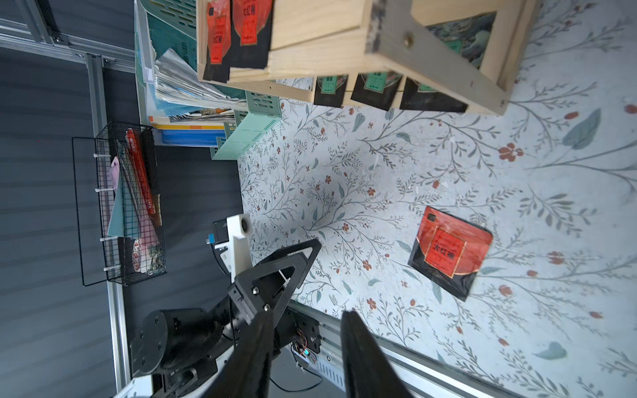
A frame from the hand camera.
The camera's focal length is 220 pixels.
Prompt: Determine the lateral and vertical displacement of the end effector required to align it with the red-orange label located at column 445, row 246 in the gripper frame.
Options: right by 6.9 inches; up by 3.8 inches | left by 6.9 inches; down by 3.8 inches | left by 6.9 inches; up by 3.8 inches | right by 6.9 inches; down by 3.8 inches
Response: right by 6.9 inches; down by 3.8 inches

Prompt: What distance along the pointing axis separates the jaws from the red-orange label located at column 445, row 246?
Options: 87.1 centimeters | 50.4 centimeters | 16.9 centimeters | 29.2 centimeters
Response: 16.9 centimeters

